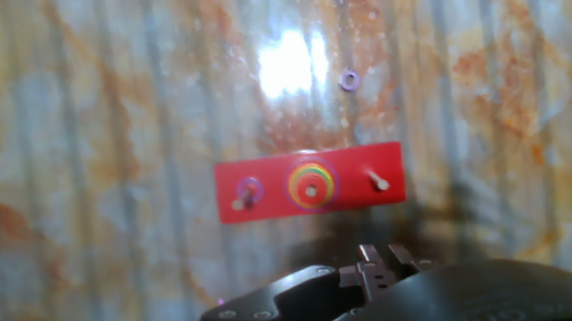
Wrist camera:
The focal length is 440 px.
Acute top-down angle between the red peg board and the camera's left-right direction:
7 degrees
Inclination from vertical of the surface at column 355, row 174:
87 degrees
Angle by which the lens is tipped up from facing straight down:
5 degrees
